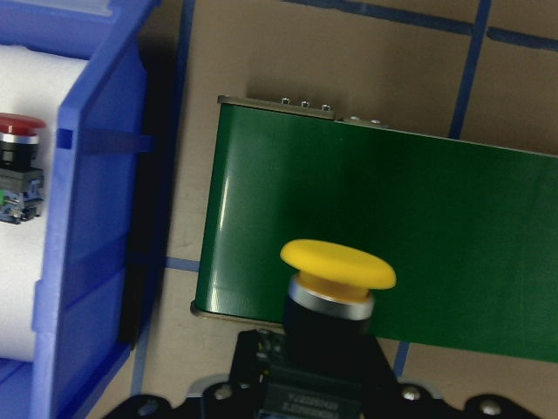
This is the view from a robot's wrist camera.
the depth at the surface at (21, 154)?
Estimated at 29.4 cm.
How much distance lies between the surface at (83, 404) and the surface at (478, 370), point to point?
Roughly 33.9 cm.
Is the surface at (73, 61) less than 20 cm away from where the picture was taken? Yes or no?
no
